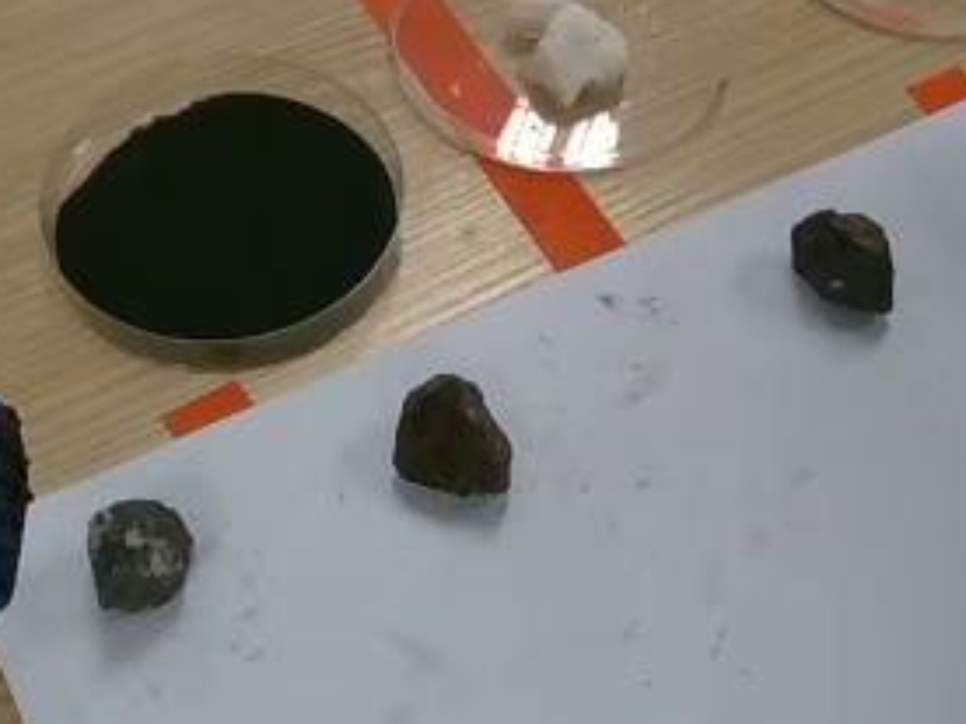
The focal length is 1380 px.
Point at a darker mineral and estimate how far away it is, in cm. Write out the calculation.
Pixel: (449, 445)
Opposite edges: (451, 375), (451, 491)
Size in pixels = 491 - 375 = 116 px
Physical size ≈ 2.5 cm
Distance = focal length * physical size / size in pixels = 1380 * 2.5 / 116 = 29.7 cm
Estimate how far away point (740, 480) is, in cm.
31.5
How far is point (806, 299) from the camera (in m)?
0.340
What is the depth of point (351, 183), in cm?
34.8
